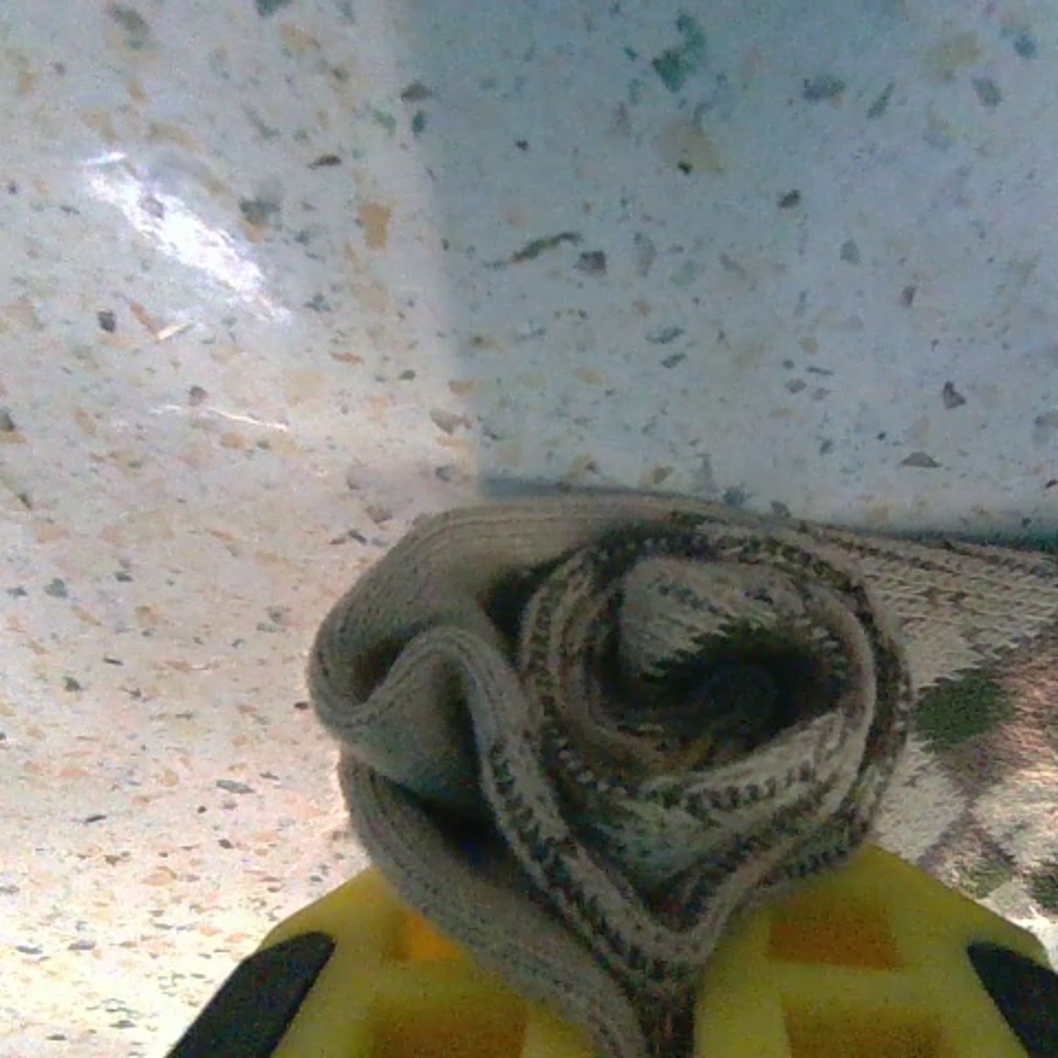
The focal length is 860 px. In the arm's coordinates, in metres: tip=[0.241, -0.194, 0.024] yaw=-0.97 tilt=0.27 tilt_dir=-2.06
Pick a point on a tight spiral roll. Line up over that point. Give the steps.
Tight spiral roll: pixel (655, 706)
Going straight down, the gripper lands at: (629, 710)
Gap right in the picture ≈ 0.001 m
Gap up in the picture ≈ 0.021 m
Picture right, in the arm's axes = (cos(yaw), sin(yaw)) = (cos(-0.97), sin(-0.97)) = (0.565, -0.825)
Picture up, in the arm's axes = (-sin(yaw), cos(yaw)) = (0.825, 0.565)
Move = gap right * picture right + gap up * picture up = 0.001 * (0.565, -0.825) + 0.021 * (0.825, 0.565) = (0.018, 0.011) m
Goal = tip + move = (0.241, -0.194) + (0.018, 0.011) = (0.259, -0.183) m
Distance to move = sqrt(0.018^2 + 0.011^2) = 0.021 m
Lined up before the move (within 0.02 m)? 0.021 >= 0.02, so no
